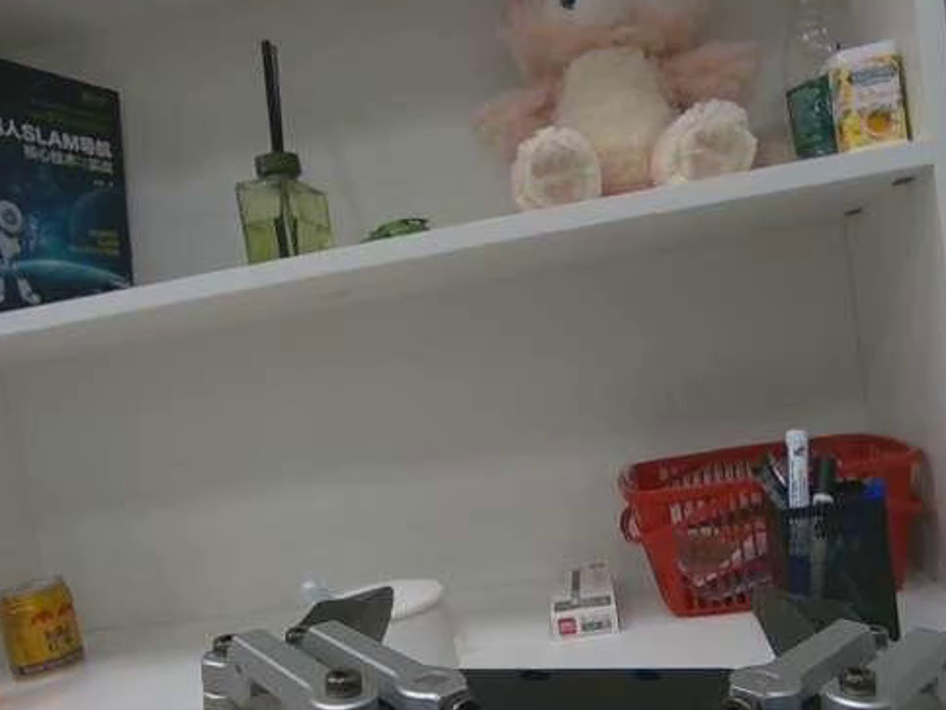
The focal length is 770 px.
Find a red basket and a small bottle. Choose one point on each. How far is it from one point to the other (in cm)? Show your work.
Red basket: pixel (702, 521), depth: about 62.4 cm
Small bottle: pixel (286, 218), depth: about 67.9 cm
Gap across the image: about 44.1 cm
Depth gap = 67.9 - 62.4 = 5.5 cm
Straight-line distance = sqrt(gap across the image^2 + depth gap^2) = sqrt(44.1^2 + 5.5^2) = 44.4 cm
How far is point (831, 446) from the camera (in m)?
0.77
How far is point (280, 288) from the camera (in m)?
0.62
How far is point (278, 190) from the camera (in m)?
0.68
